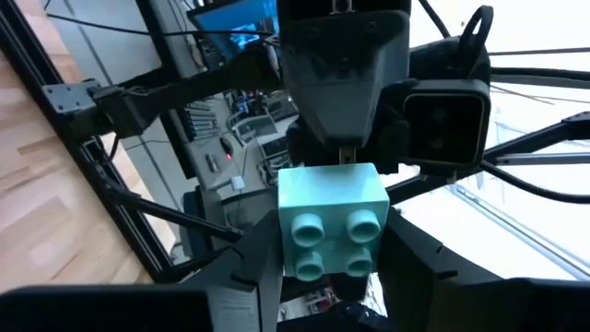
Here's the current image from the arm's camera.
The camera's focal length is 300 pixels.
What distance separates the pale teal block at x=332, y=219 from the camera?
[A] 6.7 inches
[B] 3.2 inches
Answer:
[B]
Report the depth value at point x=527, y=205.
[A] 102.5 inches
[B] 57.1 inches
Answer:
[A]
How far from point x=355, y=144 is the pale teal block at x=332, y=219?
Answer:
0.9 inches.
